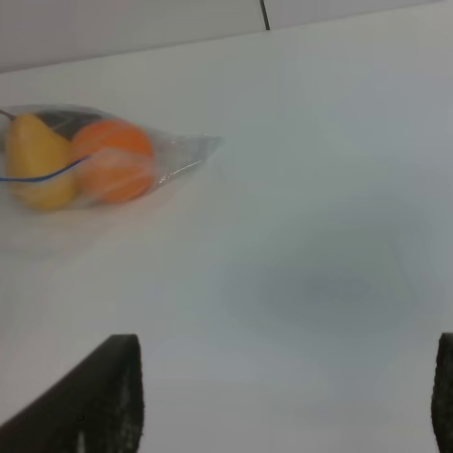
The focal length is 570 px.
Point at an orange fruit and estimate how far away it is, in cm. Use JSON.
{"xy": [117, 175], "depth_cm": 51.2}
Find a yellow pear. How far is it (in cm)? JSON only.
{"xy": [37, 151], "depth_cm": 50.9}
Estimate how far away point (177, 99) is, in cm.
60.6
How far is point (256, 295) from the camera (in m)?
0.42
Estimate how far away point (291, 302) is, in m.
0.41
